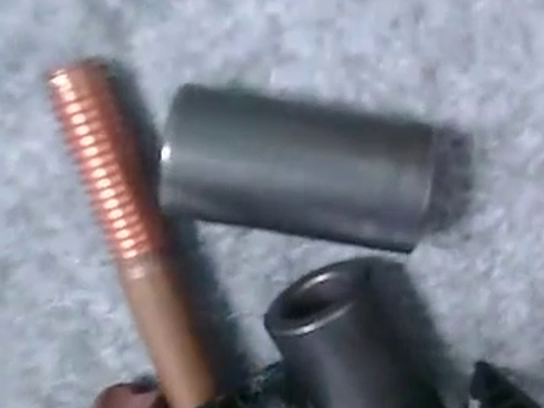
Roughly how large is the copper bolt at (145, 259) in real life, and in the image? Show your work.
Real span ≈ 5.2 cm
Opposite edges: (71, 65), (201, 404)
Span in pixels = √((201 - 71)² + (404 - 65)²) = 363 px
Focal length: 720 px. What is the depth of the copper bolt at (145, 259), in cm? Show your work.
Depth = focal length · real span / span in pixels = 720 · 5.2 / 363 = 10.3 cm
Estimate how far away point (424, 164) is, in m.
0.09
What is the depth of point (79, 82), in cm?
9.4
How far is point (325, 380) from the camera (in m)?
0.10
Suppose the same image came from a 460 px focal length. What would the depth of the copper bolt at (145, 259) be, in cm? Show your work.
Depth = focal length · real span / span in pixels = 460 · 5.2 / 363 = 6.6 cm
